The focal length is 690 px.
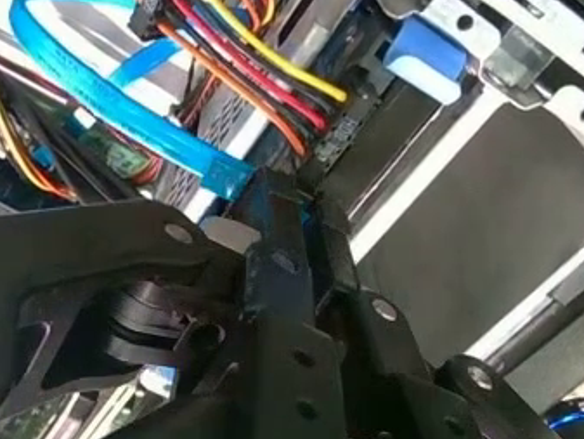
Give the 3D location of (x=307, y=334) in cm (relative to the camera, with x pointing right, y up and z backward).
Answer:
(0.2, -1.6, -9.5)

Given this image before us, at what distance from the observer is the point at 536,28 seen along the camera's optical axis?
0.436 feet

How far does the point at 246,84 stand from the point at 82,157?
0.409ft

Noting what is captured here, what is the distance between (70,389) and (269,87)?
80 mm

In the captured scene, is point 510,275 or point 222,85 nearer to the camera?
point 510,275

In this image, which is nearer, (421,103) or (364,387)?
(364,387)

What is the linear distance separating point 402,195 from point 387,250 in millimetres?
127

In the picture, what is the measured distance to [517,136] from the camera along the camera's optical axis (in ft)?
0.797

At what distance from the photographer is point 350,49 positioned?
0.155m

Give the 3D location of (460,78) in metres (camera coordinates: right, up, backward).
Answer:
(0.036, 0.030, -0.154)

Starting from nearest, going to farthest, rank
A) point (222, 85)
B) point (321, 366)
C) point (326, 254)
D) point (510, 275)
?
point (321, 366) < point (326, 254) < point (510, 275) < point (222, 85)

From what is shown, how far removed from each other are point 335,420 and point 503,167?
17.7cm

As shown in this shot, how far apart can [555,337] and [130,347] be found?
0.110m

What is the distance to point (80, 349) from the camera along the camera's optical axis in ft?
0.333

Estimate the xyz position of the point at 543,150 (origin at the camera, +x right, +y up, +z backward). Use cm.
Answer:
(7.8, 2.1, -22.2)

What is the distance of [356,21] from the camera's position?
15.5 cm

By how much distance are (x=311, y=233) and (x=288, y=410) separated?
0.073 meters

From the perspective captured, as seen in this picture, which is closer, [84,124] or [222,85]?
[222,85]

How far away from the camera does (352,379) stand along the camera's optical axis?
0.374 ft

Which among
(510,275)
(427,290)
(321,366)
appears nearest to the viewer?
(321,366)

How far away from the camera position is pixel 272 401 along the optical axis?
79mm

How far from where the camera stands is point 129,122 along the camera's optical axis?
0.152 m

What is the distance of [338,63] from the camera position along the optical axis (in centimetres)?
15.6
